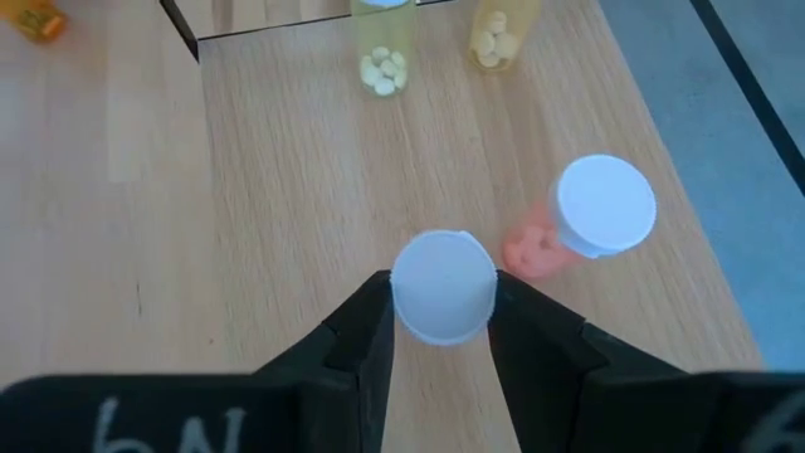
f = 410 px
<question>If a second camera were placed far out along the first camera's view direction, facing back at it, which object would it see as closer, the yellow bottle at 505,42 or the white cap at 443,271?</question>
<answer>the yellow bottle</answer>
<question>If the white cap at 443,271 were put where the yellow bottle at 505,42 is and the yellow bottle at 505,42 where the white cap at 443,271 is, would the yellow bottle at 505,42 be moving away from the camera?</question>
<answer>no</answer>
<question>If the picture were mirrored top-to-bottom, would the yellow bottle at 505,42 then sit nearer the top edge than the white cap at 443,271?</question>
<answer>no</answer>
